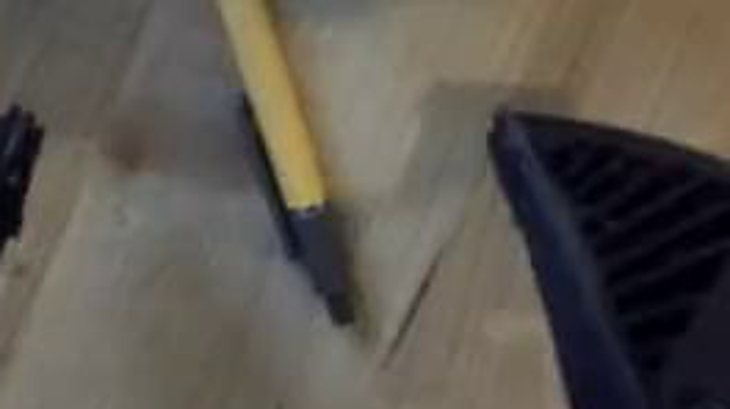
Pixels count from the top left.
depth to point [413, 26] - 24 centimeters.
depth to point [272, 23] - 23 centimeters.
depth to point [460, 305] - 27 centimeters.
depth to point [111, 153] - 23 centimeters.
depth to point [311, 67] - 24 centimeters.
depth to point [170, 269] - 24 centimeters.
